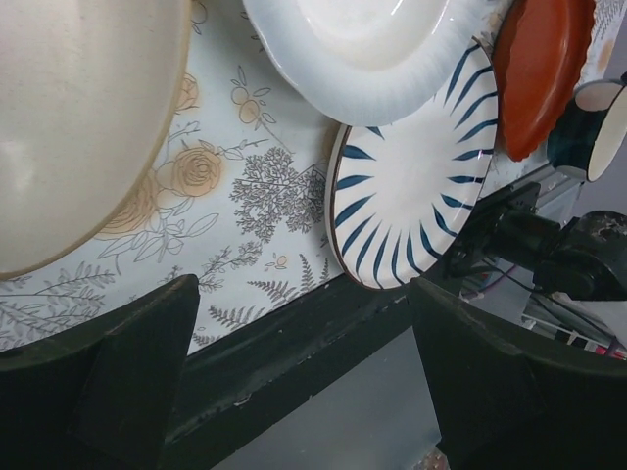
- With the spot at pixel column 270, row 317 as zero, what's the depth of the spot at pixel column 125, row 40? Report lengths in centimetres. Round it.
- approx. -15 cm
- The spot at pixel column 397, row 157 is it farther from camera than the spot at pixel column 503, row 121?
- no
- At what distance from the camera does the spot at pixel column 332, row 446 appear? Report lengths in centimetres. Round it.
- approx. 43 cm
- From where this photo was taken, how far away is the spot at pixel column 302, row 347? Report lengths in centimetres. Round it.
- approx. 32 cm
